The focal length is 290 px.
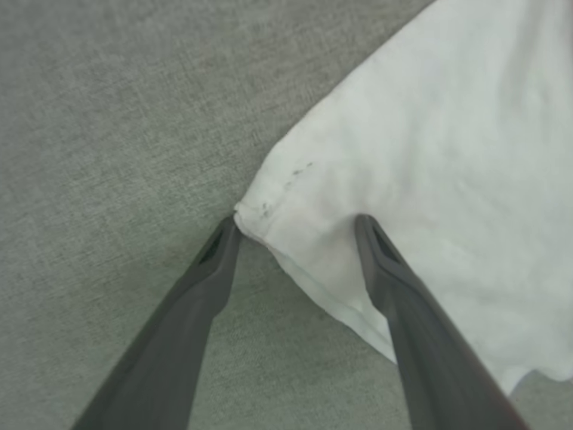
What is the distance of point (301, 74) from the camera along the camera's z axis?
86mm

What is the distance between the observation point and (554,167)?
3.60 inches

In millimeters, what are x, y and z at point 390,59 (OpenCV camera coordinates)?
(31, -46, 84)

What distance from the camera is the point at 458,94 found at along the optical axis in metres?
0.09

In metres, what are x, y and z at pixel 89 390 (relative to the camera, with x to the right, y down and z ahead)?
(-0.082, 0.073, 0.119)

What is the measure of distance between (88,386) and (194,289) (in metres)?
0.09

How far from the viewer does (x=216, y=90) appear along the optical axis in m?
0.09

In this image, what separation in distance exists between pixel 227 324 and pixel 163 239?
0.04 m

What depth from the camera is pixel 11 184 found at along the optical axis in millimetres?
96

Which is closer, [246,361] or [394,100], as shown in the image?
[394,100]

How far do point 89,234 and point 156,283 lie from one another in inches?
1.13

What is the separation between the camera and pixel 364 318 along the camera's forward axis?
10.7cm

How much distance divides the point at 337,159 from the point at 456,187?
4.1cm

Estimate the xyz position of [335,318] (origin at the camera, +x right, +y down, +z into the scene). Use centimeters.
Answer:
(1.8, 3.8, 10.8)

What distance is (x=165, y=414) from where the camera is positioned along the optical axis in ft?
0.20

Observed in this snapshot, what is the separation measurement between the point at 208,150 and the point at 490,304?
11.6 cm

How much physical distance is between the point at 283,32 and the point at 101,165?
0.236ft

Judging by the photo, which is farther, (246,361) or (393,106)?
(246,361)

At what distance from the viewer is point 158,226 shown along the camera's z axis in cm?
9.9

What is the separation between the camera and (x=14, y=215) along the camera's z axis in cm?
9.9
